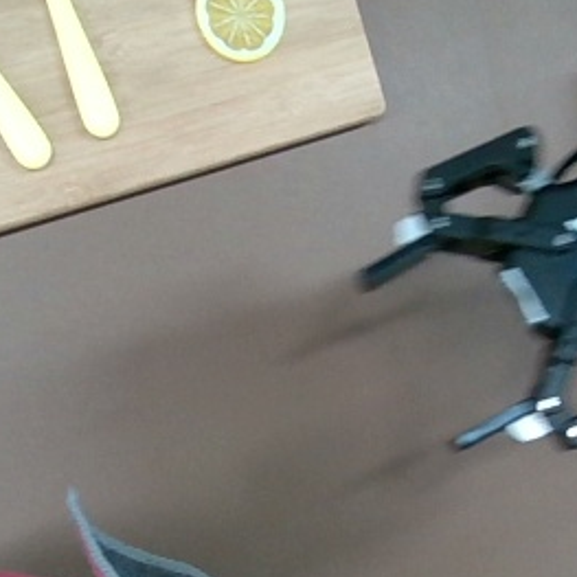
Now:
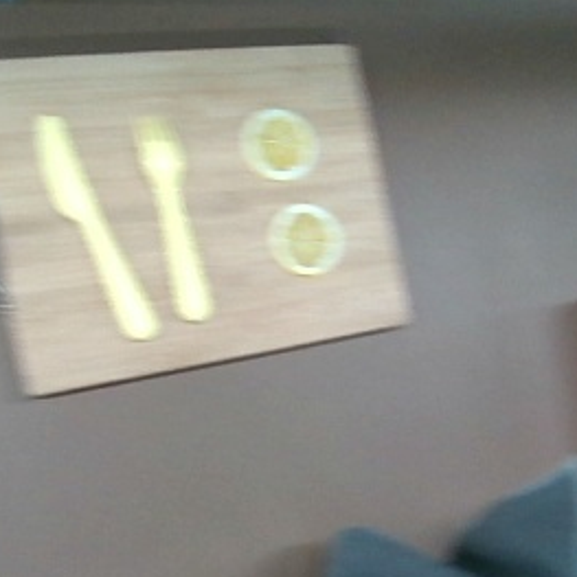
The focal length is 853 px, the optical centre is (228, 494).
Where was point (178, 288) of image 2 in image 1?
[76, 95]
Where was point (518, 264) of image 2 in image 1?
[528, 22]
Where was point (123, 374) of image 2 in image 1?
[21, 215]
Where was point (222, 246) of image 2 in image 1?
[130, 33]
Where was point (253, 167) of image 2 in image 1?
out of view
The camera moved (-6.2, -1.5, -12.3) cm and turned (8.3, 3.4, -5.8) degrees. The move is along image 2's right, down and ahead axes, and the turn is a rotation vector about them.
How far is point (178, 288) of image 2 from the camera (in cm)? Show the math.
Match in image 1: (76, 95)
Lens distortion: small
Corrected for the turn = (76, 95) rotated by (-8.3, -3.4, 5.8) degrees = (67, 219)
Shift in x = 67 − 178 = -111 px
Pixels from centre = 67 − 228 = -161 px
Depth = (focal length × move right − pixels from centre × move ahead) / shift = (853 × (-6.2) − (-161) × (-12.3)) / (-111) = (-5288.6 − 1980.3) / (-111) = -7268.9 / (-111) = 65.5 cm
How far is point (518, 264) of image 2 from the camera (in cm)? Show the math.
Match in image 1: (528, 22)
Lens distortion: too large to triangulate
Estimated depth ≈ 80.7 cm
